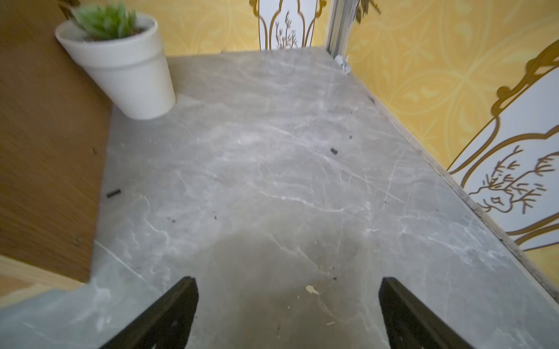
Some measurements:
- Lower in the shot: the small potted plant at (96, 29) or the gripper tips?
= the gripper tips
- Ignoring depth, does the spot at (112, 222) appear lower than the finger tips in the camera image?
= no
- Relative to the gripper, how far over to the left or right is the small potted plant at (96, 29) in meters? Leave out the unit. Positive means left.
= 0.198
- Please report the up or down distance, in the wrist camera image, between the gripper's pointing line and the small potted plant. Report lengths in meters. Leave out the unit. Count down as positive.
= -0.123
